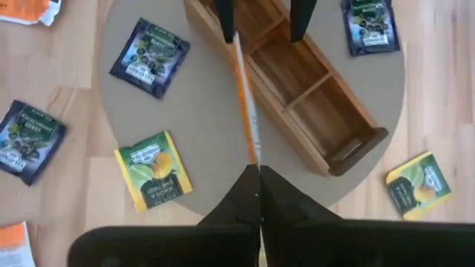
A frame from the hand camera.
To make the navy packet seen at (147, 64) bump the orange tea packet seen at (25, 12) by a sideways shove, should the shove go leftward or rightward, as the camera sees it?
Leftward.
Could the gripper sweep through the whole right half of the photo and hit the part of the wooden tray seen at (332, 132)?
Yes.
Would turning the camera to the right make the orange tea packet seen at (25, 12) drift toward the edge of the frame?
Yes.
